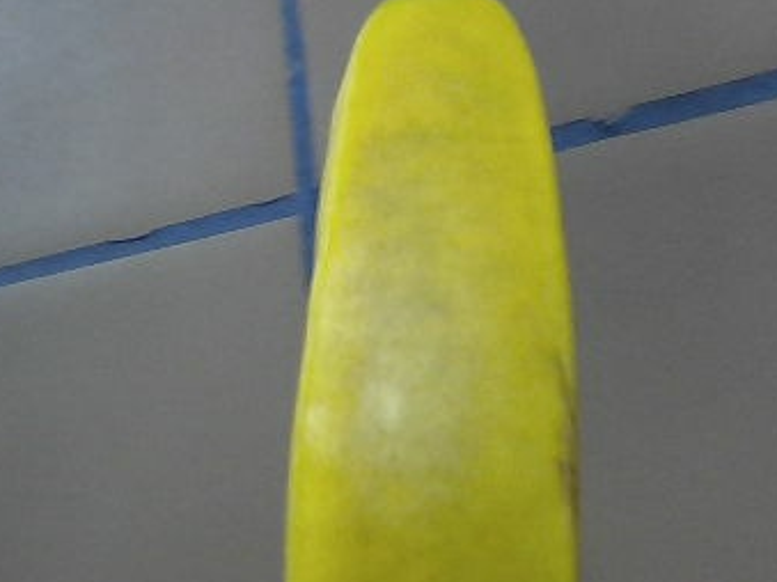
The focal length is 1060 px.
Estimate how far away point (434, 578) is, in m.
0.12
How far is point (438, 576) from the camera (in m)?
0.12
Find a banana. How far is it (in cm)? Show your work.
Location: (434, 463)
Edge pixels: (296, 411), (574, 411)
Size in pixels = 574 − 296 = 278 px
Real size ≈ 3.5 cm
Distance = focal length × real size ÷ size in pixels = 1060 × 3.5 ÷ 278 = 13.3 cm
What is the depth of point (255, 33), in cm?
48.2
